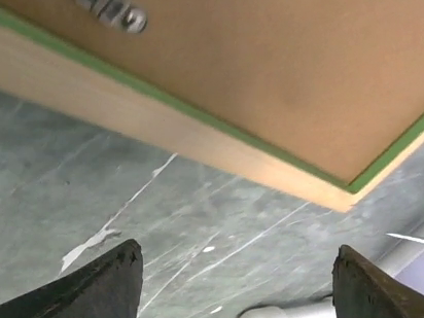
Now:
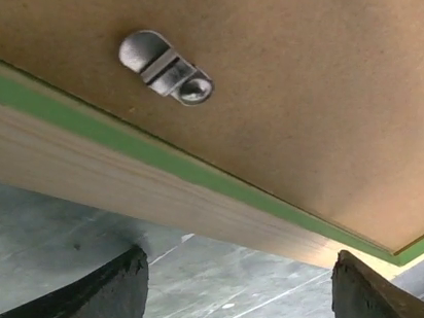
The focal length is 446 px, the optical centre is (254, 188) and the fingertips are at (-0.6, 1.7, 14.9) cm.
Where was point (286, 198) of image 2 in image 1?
[232, 120]
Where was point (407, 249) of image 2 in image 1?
[358, 178]
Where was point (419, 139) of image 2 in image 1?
[329, 63]
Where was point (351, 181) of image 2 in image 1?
[282, 105]
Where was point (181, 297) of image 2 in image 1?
[164, 238]
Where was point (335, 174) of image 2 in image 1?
[266, 97]
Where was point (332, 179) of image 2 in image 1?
[265, 103]
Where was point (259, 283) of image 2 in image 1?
[233, 223]
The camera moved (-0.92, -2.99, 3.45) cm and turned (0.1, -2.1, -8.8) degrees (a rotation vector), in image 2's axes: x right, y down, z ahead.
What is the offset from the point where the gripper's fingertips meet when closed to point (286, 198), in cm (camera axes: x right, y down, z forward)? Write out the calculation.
Same point in image 1: (232, 120)
Lens distortion: small
Corrected for the turn = (232, 120) rotated by (-0.1, 2.1, 8.8) degrees = (259, 120)
Shift in y = 120 - 198 = -78 px
Pixels from centre = 120 - 188 = -68 px
Depth = (focal length · move down - pixels from centre · move ahead) / shift = (446 · (-2.99) - (-68) · 3.45) / (-78) = (-1333.54 - (-234.6)) / (-78) = -1098.94 / (-78) = 14.1 cm
Right of the camera = (x - centre x) · depth / focal length = (286 - 254) · 14.1 / 446 = 1.0 cm
Down from the camera = (y - centre y) · depth / focal length = (198 - 188) · 14.1 / 446 = 0.3 cm
Offset = (right, down, depth) - fingertips = (1.0, 0.3, 14.1) - (-0.6, 1.7, 14.9) = (1.6, -1.4, -0.8) cm
Between the fingers? maybe
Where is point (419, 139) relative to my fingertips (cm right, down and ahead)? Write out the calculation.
Same point in image 1: (329, 63)
Lens distortion: small
Corrected for the turn = (329, 63) rotated by (-0.1, 2.1, 8.8) degrees = (364, 77)
Shift in y = 77 - 139 = -62 px
Pixels from centre = 77 - 188 = -111 px
Depth = (focal length · move down - pixels from centre · move ahead) / shift = (446 · (-2.99) - (-111) · 3.45) / (-62) = (-1333.54 - (-382.95)) / (-62) = -950.59 / (-62) = 15.3 cm
Right of the camera = (x - centre x) · depth / focal length = (419 - 254) · 15.3 / 446 = 5.7 cm
Down from the camera = (y - centre y) · depth / focal length = (139 - 188) · 15.3 / 446 = -1.7 cm
Offset = (right, down, depth) - fingertips = (5.7, -1.7, 15.3) - (-0.6, 1.7, 14.9) = (6.3, -3.4, 0.4) cm
Between the fingers? no
